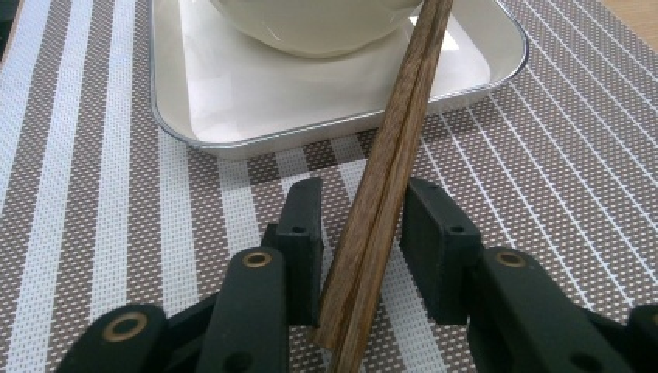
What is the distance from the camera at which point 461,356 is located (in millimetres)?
99

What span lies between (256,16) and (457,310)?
0.382 ft

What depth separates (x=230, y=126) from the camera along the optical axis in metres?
0.138

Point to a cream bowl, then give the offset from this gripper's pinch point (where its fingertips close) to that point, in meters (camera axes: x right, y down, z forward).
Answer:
(311, 24), offset (-0.016, -0.066, 0.008)

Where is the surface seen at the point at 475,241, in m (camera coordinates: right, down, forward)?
(0.030, 0.011, 0.070)

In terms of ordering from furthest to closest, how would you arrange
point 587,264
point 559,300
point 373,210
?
1. point 587,264
2. point 373,210
3. point 559,300

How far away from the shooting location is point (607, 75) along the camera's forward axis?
15.3 centimetres

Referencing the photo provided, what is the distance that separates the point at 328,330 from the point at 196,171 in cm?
8.5

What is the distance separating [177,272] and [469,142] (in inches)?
4.70

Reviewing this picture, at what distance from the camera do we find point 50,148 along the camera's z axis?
0.137 meters

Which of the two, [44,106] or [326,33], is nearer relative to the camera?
[326,33]

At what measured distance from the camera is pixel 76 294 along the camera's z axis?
0.109 metres

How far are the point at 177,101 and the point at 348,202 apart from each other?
0.265 feet

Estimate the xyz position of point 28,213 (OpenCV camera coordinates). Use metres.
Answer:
(-0.111, 0.010, 0.123)

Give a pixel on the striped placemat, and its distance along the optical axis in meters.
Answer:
(542, 156), 0.133 meters

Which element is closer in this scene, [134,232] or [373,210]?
[373,210]

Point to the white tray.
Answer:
(233, 100)

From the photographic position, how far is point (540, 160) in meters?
0.132

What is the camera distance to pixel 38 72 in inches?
6.24

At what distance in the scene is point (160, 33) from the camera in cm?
14.7
